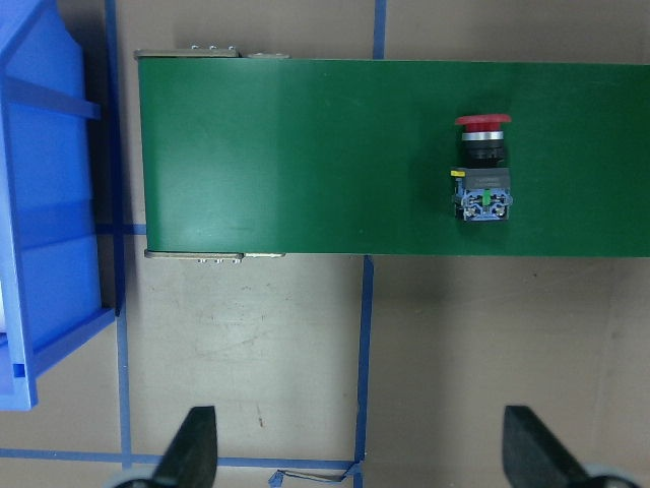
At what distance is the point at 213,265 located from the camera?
1.491ft

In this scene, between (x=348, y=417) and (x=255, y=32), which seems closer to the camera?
(x=255, y=32)

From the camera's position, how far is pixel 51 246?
36.9 centimetres

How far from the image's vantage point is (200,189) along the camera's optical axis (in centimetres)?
37.4

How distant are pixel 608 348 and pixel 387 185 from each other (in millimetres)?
290

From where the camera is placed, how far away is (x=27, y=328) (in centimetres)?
32.8

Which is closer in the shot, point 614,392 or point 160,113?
point 160,113

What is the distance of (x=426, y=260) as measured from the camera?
452 mm

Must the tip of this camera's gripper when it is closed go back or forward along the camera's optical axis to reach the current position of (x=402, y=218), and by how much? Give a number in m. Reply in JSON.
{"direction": "forward", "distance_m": 0.216}

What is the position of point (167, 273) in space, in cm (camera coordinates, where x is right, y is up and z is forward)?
(-15.5, -2.7, 45.6)

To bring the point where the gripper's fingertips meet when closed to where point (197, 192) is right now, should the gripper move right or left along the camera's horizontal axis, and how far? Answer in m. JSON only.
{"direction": "left", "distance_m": 0.116}

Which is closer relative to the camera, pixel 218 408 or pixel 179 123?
pixel 179 123

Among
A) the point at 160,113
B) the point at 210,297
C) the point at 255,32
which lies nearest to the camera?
the point at 160,113

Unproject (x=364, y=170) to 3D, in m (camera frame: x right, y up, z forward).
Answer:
(0.029, 0.060, 0.372)

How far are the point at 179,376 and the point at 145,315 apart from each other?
7.0 centimetres

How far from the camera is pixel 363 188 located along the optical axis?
374mm

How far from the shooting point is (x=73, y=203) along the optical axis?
1.333 ft

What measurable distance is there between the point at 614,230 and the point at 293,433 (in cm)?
35.1

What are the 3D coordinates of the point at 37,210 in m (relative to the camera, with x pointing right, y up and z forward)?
(-0.216, 0.026, 0.350)

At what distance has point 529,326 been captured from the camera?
0.46m

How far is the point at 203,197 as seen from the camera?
0.38 meters

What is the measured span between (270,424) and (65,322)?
0.713ft

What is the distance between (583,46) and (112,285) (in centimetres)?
49.1

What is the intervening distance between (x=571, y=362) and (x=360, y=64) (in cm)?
35.2

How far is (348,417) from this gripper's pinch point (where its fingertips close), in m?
0.34

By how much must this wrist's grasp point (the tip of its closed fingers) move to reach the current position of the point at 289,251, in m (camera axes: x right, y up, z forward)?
(-0.043, 0.053, 0.220)

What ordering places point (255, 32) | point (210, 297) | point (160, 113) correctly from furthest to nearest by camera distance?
1. point (210, 297)
2. point (255, 32)
3. point (160, 113)
